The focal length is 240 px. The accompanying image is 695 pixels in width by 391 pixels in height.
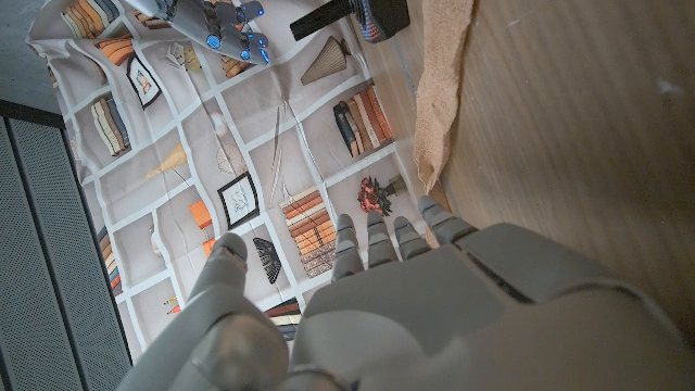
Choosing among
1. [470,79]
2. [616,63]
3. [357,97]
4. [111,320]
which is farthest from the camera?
[111,320]

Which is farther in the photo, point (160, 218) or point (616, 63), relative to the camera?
point (160, 218)

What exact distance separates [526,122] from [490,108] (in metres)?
0.031

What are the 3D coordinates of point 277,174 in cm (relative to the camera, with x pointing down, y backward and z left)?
(-6.2, -60.3, 16.2)

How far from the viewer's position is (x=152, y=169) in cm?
66.1

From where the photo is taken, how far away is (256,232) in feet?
1.988

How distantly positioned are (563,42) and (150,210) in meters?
0.830

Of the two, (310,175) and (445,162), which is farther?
(310,175)

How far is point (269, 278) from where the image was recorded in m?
0.600

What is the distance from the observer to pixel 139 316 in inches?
25.71

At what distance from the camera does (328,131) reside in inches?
22.86

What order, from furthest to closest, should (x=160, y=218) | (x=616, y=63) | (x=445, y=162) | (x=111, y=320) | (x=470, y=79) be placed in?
(x=111, y=320) > (x=160, y=218) > (x=445, y=162) > (x=470, y=79) > (x=616, y=63)

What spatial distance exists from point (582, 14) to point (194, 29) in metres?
0.286

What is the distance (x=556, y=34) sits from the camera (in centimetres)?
9.5

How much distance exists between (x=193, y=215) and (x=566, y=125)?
0.720 m

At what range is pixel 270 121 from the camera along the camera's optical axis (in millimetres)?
610

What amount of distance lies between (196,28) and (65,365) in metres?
1.556

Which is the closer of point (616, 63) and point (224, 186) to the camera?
point (616, 63)

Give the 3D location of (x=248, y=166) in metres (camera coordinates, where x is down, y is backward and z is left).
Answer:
(-0.081, -0.619, 0.241)

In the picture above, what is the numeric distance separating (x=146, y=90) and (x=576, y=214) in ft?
2.974

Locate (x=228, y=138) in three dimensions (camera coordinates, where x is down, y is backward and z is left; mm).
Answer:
(-146, -613, 288)

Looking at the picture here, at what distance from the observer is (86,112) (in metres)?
0.701

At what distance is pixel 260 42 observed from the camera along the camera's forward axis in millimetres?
278
